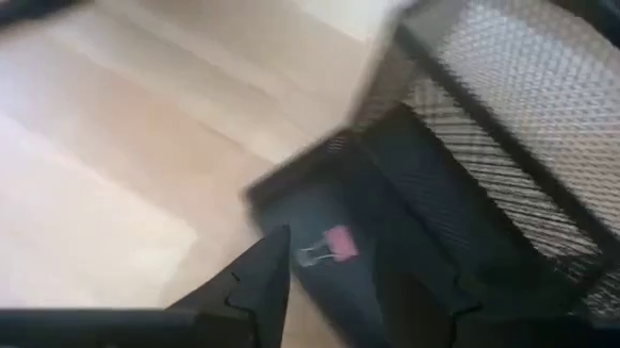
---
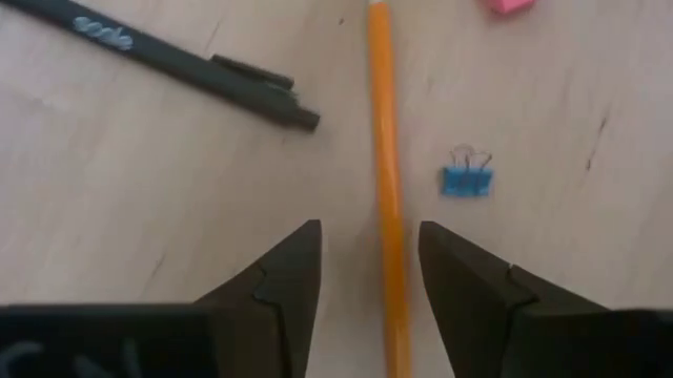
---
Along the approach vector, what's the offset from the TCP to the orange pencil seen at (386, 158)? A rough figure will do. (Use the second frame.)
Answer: 10 millimetres
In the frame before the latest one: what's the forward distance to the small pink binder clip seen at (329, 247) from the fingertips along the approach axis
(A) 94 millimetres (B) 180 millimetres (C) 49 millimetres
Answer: C
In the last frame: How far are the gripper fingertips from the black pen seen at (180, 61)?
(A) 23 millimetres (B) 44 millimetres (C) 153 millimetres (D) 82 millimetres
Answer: D
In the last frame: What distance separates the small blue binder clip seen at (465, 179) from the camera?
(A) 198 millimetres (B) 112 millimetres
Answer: B
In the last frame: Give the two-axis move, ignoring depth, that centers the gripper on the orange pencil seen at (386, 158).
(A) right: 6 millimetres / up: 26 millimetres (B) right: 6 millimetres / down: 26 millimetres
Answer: A
